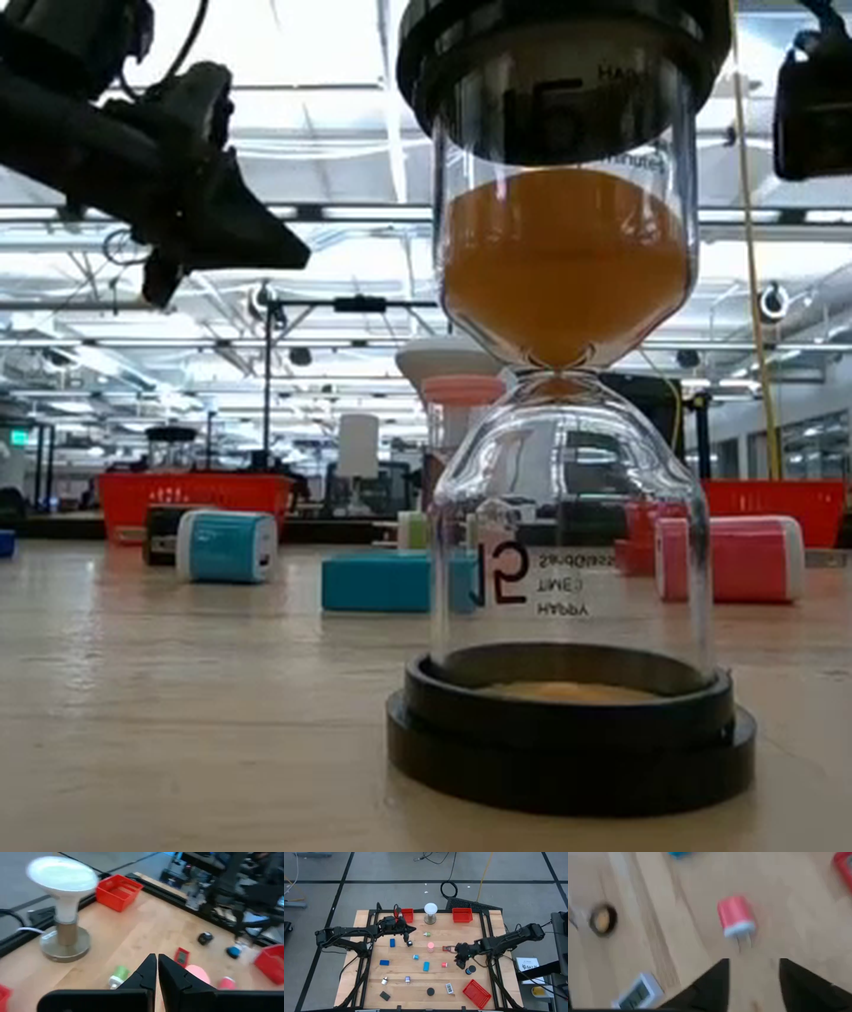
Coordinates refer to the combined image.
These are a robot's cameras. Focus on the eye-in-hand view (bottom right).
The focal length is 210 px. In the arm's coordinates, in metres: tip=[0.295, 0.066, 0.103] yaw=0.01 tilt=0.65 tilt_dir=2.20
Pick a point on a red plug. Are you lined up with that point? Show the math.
Red plug: at (736, 917)
Where the gripper would land if it went straight down: (788, 965)
Offset right in the image ≈ -0.040 m
Offset up in the image ≈ 0.042 m
Image right, in the arm's axes = (cos(yaw), sin(yaw)) = (cos(0.01), sin(0.01)) = (1.000, 0.010)
Image up, in the arm's axes = (-sin(yaw), cos(yaw)) = (-0.010, 1.000)
Move = offset right * image right + offset up * image up = -0.040 * (1.000, 0.010) + 0.042 * (-0.010, 1.000) = (-0.040, 0.042) m
Target = tip + move = (0.295, 0.066) + (-0.040, 0.042) = (0.255, 0.108) m
Distance to move = sqrt((-0.040)^2 + 0.042^2) = 0.058 m
Lined up (within 0.02 m)? 0.058 >= 0.02, so no
